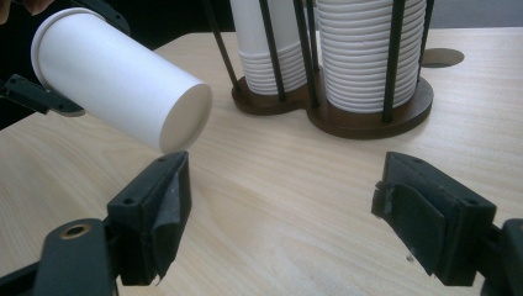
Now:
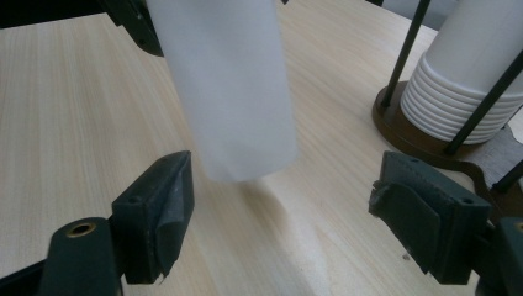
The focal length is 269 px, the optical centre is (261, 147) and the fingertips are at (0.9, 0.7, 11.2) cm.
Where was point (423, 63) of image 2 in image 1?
[239, 52]
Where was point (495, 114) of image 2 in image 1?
[289, 63]
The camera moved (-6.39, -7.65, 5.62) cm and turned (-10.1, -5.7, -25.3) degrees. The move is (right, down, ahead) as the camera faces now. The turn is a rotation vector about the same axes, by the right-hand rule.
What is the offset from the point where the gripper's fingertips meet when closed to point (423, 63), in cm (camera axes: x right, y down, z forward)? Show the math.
In image 1: (239, 52)
Lens distortion: small
Without the rotation = (239, 52) rotated by (10.1, 5.7, 25.3) degrees = (322, 1)
Shift in x = 322 - 423 = -101 px
Pixels from centre = 322 - 261 = 61 px
Depth = (focal length * move right - pixels from centre * move ahead) / shift = (269 * (-6.39) - 61 * 5.62) / (-101) = (-1718.91 - 342.82) / (-101) = -2061.73 / (-101) = 20.4 cm
Right of the camera: about 12.5 cm
Down from the camera: about -6.5 cm
Offset = (right, down, depth) - fingertips = (12.5, -6.5, 20.4) - (0.9, 0.7, 11.2) = (11.6, -7.2, 9.2) cm
Between the fingers? no
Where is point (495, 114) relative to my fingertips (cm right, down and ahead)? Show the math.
In image 1: (289, 63)
Lens distortion: small
Without the rotation = (289, 63) rotated by (10.1, 5.7, 25.3) degrees = (366, 35)
Shift in x = 366 - 495 = -129 px
Pixels from centre = 366 - 261 = 105 px
Depth = (focal length * move right - pixels from centre * move ahead) / shift = (269 * (-6.39) - 105 * 5.62) / (-129) = (-1718.91 - 590.1) / (-129) = -2309.01 / (-129) = 17.9 cm
Right of the camera: about 15.7 cm
Down from the camera: about -2.3 cm
Offset = (right, down, depth) - fingertips = (15.7, -2.3, 17.9) - (0.9, 0.7, 11.2) = (14.8, -3.0, 6.7) cm
Between the fingers? no
